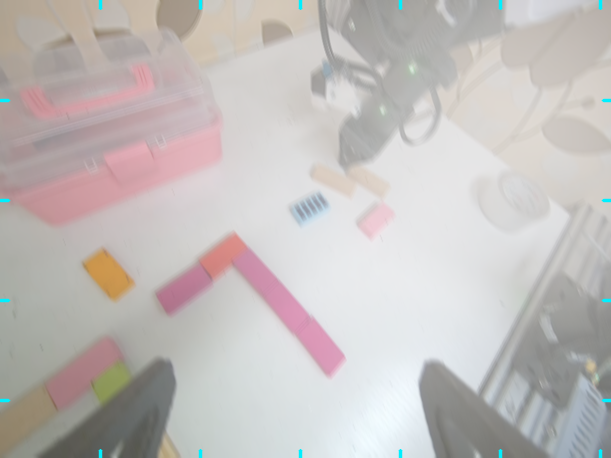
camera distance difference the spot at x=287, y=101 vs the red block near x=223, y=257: 0.182 m
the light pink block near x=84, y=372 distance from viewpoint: 0.252 m
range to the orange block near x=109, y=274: 0.298 m
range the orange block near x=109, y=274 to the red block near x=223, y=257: 0.132 m
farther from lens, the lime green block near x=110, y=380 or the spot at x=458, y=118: The spot at x=458, y=118
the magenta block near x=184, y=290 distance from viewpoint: 0.306 m
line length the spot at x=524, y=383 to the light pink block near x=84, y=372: 0.520 m
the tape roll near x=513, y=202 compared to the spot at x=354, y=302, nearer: The spot at x=354, y=302
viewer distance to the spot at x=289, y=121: 0.489 m
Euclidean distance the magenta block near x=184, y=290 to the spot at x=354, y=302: 0.220 m
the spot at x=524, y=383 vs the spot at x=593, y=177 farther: The spot at x=593, y=177
